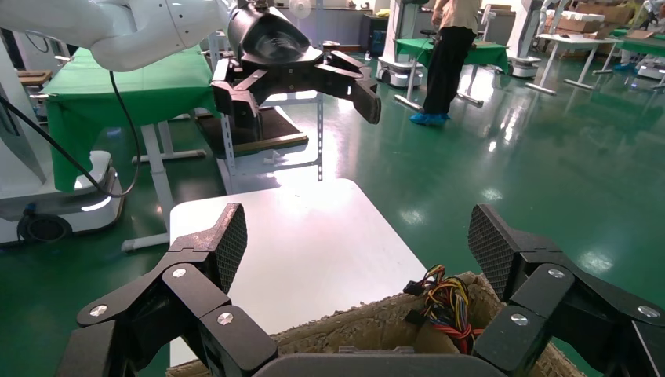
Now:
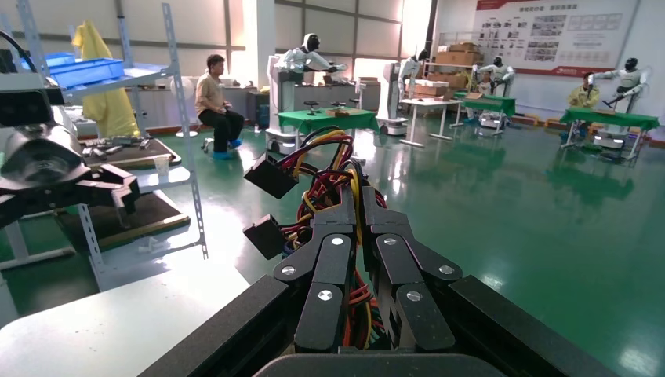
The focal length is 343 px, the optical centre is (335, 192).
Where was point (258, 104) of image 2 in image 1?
[372, 29]
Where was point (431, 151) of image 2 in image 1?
[563, 100]
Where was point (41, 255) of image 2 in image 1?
[181, 153]
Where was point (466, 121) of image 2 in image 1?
[616, 67]
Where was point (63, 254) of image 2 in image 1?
[197, 155]
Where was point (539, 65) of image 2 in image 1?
out of view
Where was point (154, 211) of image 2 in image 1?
[277, 127]
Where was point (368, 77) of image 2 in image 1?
[500, 5]
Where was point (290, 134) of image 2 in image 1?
[404, 64]
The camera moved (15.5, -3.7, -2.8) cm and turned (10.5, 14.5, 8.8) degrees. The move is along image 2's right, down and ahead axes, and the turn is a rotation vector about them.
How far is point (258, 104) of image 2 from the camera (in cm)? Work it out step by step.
In image 1: (372, 29)
Lens distortion: small
Corrected for the turn = (372, 29) rotated by (-10.5, -14.5, -8.8) degrees = (266, 102)
Disparity in x = 266 - 258 = 8 px, too small to triangulate
Estimated depth: about 623.8 cm
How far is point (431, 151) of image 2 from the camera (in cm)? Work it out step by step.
In image 1: (563, 100)
Lens distortion: small
Corrected for the turn = (563, 100) rotated by (-10.5, -14.5, -8.8) degrees = (439, 149)
Disparity in x = 439 - 431 = 8 px, too small to triangulate
Estimated depth: about 555.4 cm
